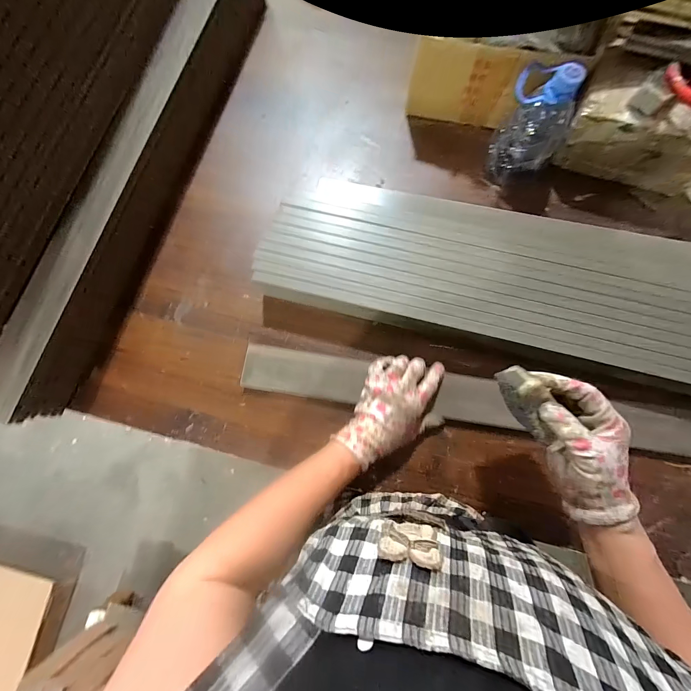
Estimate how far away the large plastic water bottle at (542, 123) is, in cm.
45.4
